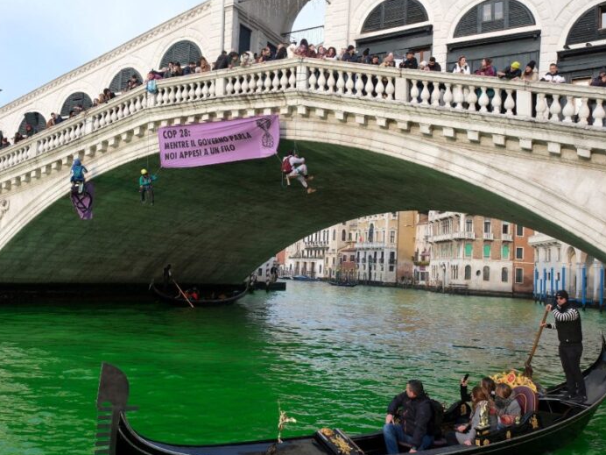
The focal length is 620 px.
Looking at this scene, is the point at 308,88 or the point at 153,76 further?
the point at 153,76

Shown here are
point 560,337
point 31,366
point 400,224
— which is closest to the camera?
point 560,337

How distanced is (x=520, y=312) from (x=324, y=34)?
1975cm

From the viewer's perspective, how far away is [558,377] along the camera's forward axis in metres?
10.4

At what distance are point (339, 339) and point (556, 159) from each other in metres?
6.94

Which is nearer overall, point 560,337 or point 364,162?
point 560,337

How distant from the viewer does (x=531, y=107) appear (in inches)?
376

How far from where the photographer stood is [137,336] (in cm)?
1324

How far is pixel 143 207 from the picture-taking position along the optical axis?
17097 millimetres

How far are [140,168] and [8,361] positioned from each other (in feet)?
19.1

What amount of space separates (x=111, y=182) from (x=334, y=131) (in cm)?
625

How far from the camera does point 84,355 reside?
1030 cm

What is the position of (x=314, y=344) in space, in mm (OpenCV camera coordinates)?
(251, 2537, 13474)

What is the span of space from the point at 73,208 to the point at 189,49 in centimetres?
522

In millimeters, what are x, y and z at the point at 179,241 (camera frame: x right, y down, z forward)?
(-4292, 489, 21324)

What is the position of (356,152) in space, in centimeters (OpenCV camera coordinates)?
(100, -140, 1163)

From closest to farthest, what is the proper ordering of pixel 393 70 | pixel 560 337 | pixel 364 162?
pixel 560 337 → pixel 393 70 → pixel 364 162

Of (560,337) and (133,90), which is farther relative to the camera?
(133,90)

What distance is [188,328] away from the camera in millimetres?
15252

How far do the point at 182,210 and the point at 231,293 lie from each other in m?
8.37

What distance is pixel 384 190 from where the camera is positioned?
1576 cm

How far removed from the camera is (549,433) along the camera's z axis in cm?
585

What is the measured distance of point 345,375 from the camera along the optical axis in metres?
9.70
